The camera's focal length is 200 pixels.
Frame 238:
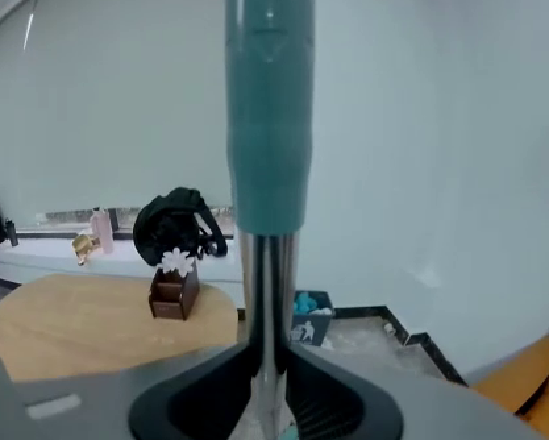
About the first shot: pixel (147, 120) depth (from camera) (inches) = 36.8
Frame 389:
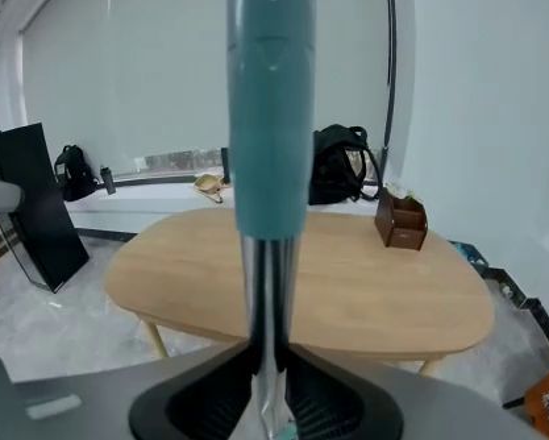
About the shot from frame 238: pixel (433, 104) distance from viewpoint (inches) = 31.5
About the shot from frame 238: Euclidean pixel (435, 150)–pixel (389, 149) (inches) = 11.7
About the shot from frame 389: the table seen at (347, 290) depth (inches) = 13.9
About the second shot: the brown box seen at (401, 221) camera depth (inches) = 19.0
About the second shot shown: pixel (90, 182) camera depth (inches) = 56.5
